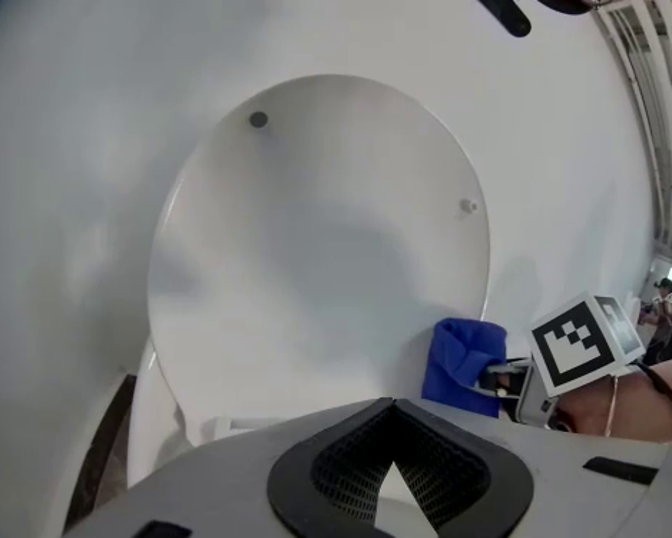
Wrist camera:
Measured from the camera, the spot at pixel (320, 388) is 26.4 cm away.
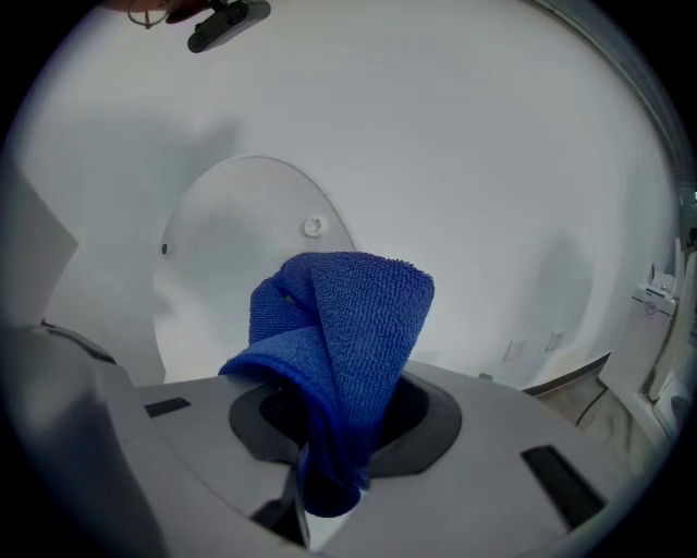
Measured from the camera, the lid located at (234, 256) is 16.0 cm away.
